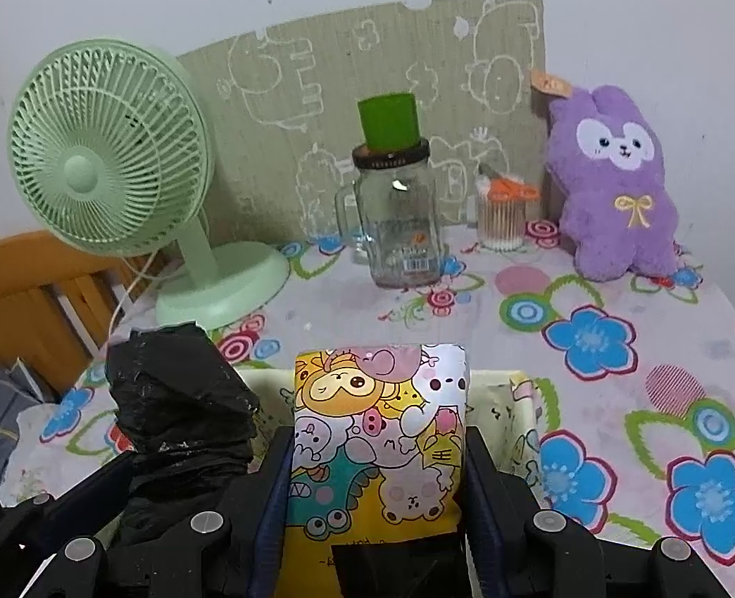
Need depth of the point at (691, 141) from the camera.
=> 42.2 cm
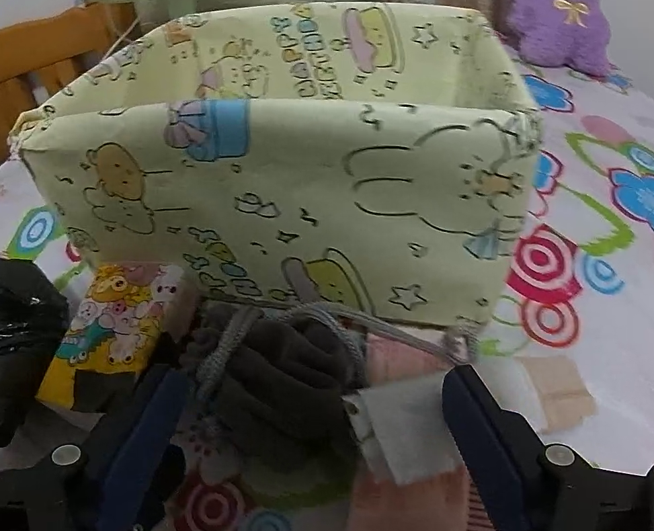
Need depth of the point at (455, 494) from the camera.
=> 11.5 cm
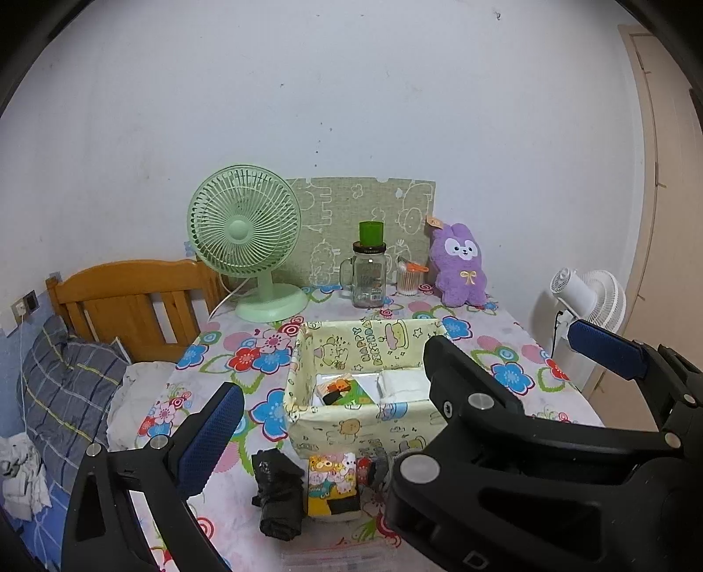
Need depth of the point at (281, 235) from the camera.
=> 45.1 cm
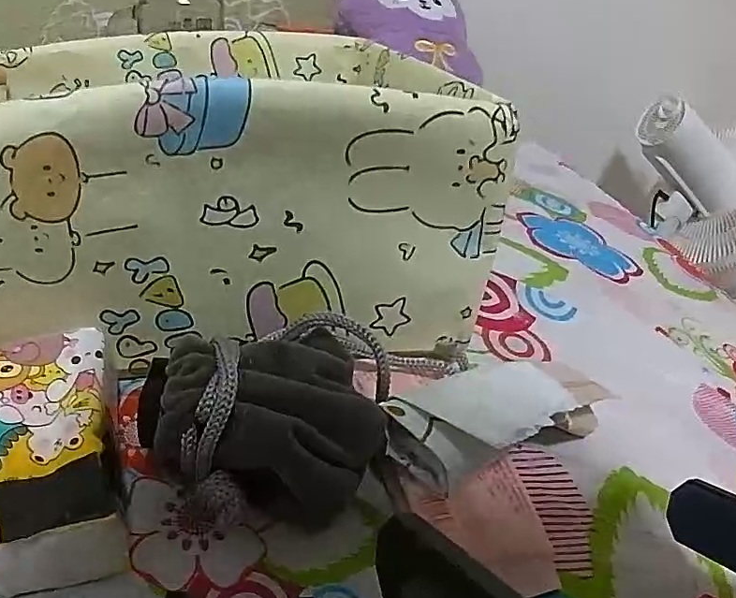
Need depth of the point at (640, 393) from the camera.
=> 22.5 cm
